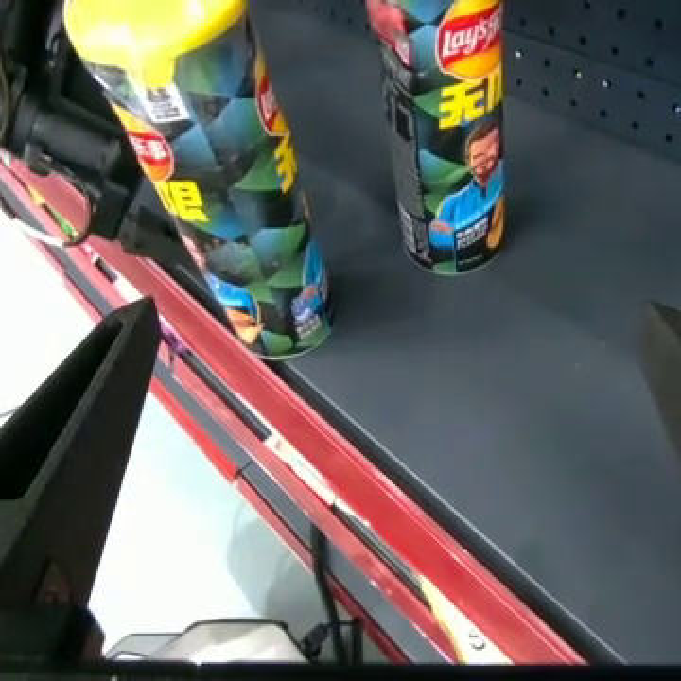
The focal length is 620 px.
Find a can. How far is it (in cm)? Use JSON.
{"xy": [437, 34], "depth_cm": 26.0}
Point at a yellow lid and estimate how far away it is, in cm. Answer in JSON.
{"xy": [131, 34], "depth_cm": 20.7}
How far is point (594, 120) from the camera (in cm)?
44.6
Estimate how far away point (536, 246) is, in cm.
39.9
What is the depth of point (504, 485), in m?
0.312
